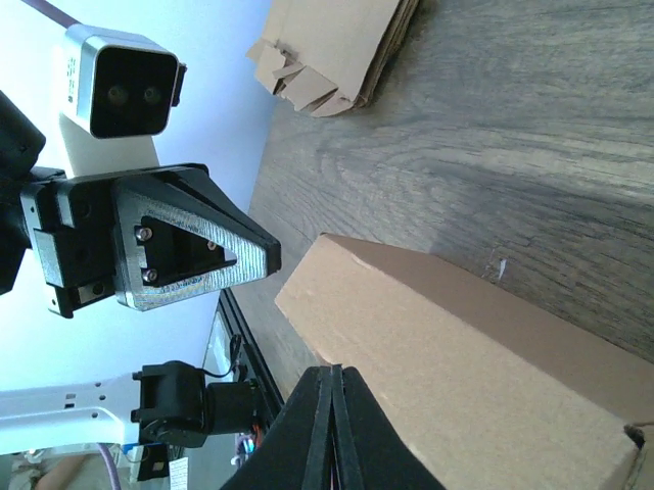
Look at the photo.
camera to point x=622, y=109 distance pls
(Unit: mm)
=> I'd say 186 mm.
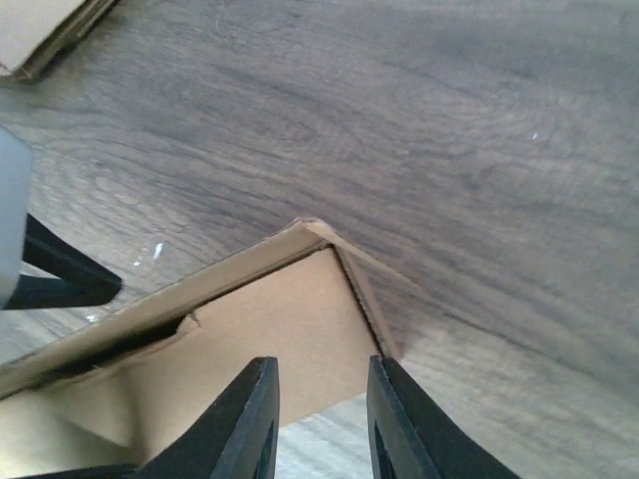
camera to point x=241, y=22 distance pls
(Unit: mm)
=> I'd say 313 mm.
